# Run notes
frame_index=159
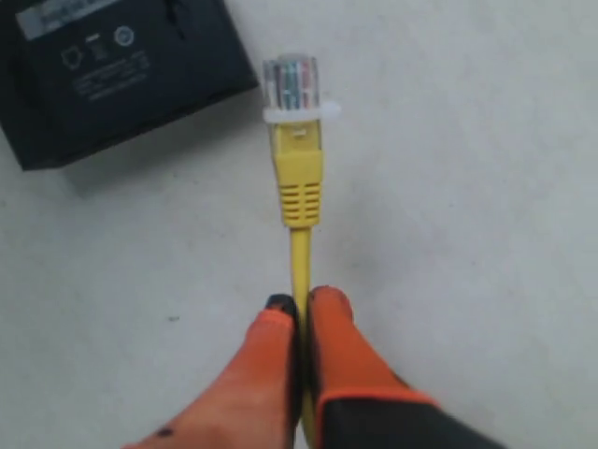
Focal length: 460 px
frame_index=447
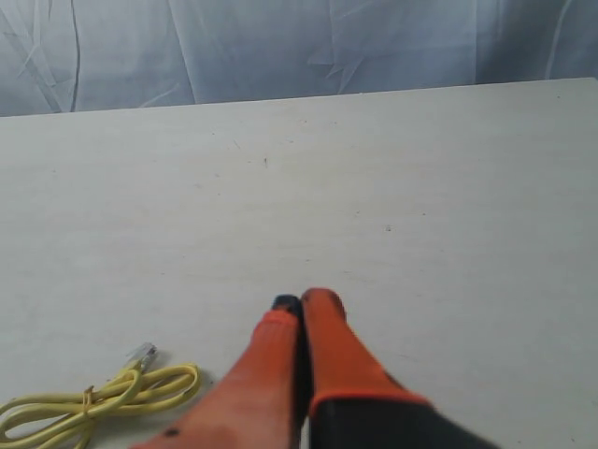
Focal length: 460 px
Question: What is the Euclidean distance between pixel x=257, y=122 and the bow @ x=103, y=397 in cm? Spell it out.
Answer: Forty-two centimetres

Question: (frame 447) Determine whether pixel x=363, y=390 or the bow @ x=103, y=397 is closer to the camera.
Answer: Pixel x=363, y=390

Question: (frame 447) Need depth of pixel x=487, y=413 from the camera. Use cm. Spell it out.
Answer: Twenty-seven centimetres

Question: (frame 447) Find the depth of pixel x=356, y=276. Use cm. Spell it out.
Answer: Thirty-seven centimetres

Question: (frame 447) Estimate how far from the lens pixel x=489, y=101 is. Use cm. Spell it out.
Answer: Sixty centimetres

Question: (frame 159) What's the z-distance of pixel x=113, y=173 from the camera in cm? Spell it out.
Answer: Eighteen centimetres

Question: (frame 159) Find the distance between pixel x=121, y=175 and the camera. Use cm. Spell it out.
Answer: Eighteen centimetres

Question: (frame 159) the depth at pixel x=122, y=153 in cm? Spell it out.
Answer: Eighteen centimetres

